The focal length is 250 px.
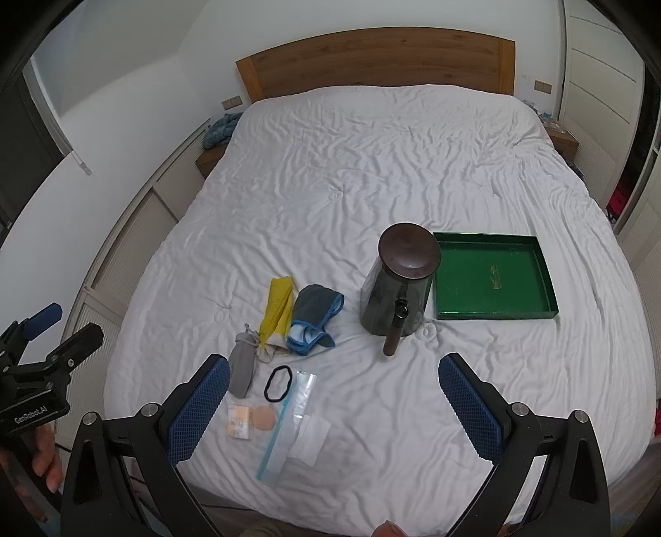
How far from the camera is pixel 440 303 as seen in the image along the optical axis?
0.42 meters

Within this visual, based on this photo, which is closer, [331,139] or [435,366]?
[435,366]

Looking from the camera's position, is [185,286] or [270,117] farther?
[270,117]

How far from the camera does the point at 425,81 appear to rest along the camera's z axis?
1096 millimetres

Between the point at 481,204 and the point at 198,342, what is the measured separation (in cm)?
70.7

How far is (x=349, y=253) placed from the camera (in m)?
0.53

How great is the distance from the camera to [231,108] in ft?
4.80

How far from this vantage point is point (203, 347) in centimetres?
47.4

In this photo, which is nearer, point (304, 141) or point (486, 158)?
point (486, 158)

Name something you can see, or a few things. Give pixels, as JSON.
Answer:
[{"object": "dark lidded jar", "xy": [399, 285]}, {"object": "open green tray", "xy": [494, 277]}, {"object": "dark stick", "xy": [395, 331]}]

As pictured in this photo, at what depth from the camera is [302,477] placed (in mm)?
303

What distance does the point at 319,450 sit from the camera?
325 millimetres

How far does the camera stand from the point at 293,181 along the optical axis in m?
0.73

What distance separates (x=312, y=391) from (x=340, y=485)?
0.534ft

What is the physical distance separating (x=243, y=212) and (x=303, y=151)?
0.33 meters

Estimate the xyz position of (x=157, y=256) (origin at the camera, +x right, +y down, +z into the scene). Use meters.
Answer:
(-0.541, -0.067, 0.692)

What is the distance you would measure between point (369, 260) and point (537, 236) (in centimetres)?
39.4

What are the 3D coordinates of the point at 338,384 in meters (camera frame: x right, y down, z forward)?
(0.017, 0.167, 0.383)
